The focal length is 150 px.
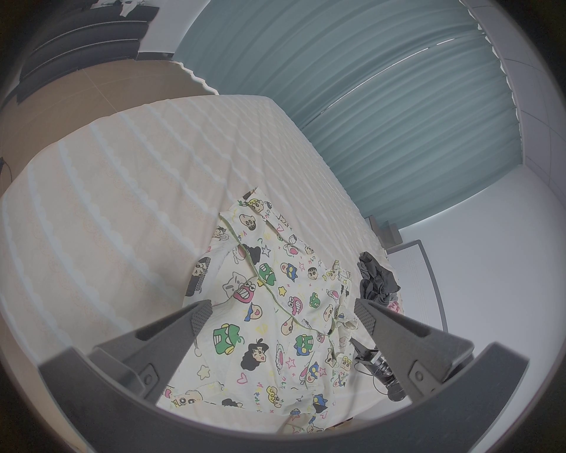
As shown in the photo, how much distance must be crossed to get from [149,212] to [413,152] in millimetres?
1830

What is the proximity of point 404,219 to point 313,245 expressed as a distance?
5.896 feet

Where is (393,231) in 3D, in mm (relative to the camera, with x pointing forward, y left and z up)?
(1665, -1413, -76)

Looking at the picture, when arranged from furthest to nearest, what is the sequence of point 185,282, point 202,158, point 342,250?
point 342,250 > point 202,158 > point 185,282

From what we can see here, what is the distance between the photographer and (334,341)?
383 millimetres

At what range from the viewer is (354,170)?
1387 millimetres

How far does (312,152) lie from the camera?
97.0 cm

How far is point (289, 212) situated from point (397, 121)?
4.559 feet

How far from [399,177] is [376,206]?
0.420 m

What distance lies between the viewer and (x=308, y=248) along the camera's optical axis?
0.432m

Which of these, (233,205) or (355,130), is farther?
(355,130)

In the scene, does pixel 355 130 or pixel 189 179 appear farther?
pixel 355 130

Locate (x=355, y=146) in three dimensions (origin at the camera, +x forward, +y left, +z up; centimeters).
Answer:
(123.0, -68.1, 73.6)

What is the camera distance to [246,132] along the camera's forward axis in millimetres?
484

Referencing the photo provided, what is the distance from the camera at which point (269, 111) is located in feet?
2.432

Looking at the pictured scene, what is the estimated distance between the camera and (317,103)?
1064 mm

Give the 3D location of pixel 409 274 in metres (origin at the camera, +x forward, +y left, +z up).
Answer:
(1.230, -1.298, -0.498)

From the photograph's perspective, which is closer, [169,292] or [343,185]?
[169,292]

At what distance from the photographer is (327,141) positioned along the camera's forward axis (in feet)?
4.178

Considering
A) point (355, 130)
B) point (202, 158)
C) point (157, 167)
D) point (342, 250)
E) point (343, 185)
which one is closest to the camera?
point (157, 167)

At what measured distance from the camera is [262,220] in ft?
1.173

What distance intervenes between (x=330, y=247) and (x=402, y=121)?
1.360 m

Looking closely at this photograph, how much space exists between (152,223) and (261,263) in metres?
0.213
